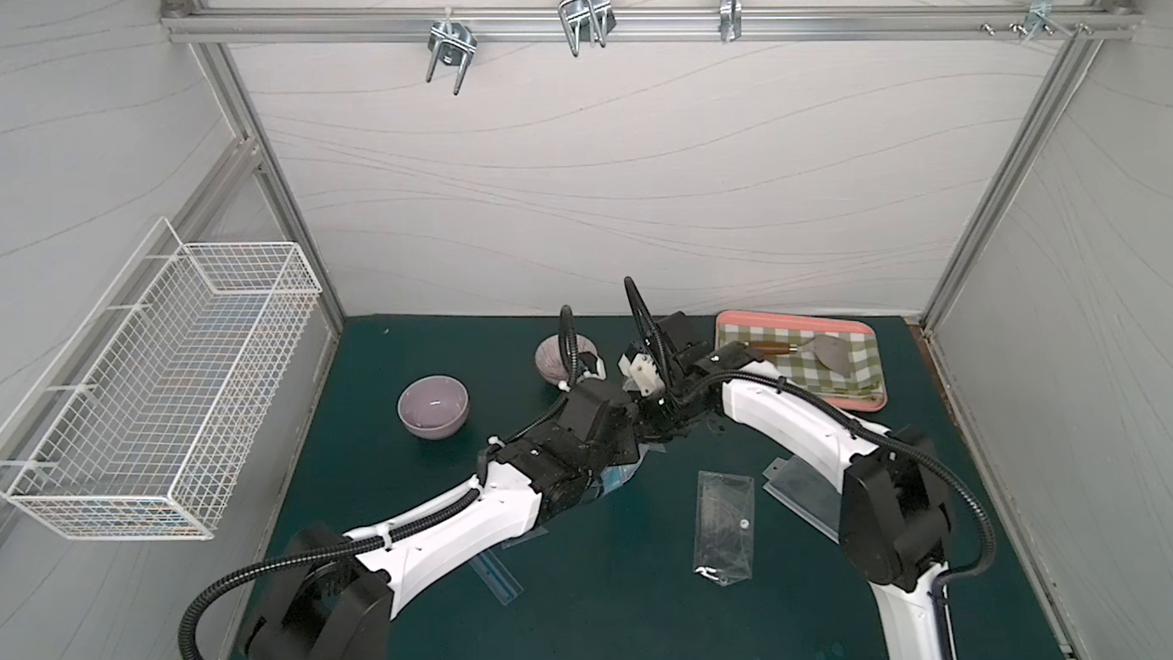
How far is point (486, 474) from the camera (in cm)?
57.7
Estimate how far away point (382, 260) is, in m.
1.148
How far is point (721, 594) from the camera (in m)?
0.901
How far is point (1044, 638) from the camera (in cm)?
86.8
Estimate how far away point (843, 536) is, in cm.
58.8
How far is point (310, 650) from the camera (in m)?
0.452
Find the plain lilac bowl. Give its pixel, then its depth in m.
(434, 406), 1.070 m
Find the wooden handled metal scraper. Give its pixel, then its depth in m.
(832, 352), 1.175 m
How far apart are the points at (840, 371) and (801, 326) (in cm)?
12.0
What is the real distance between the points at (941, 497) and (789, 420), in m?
0.153
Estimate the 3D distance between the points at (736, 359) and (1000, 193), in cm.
65.1
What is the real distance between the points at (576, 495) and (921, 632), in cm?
36.1
